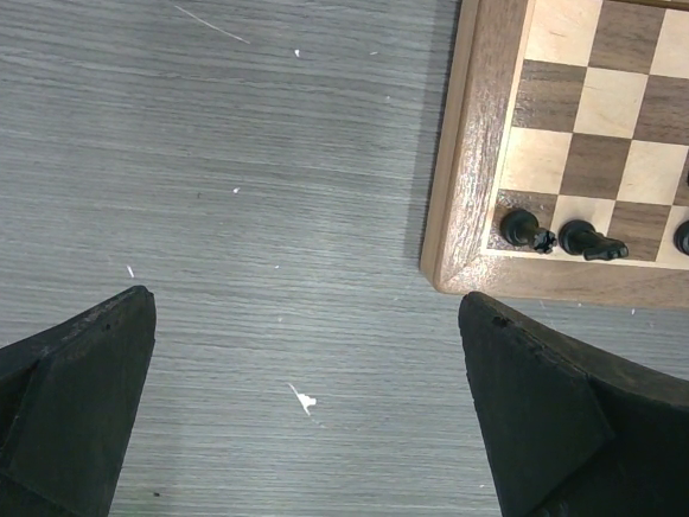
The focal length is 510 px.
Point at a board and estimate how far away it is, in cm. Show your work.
Location: (608, 93)
Edge pixels: (618, 304), (642, 6)
Size in pixels = √((642 - 618)² + (304 - 6)²) = 299 px
Physical size ≈ 14.4 cm
Distance from the camera = focal length × physical size / size in pixels = 510 × 14.4 / 299 = 24.6 cm
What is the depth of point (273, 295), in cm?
27.6
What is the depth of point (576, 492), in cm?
8.3
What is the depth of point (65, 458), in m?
0.10
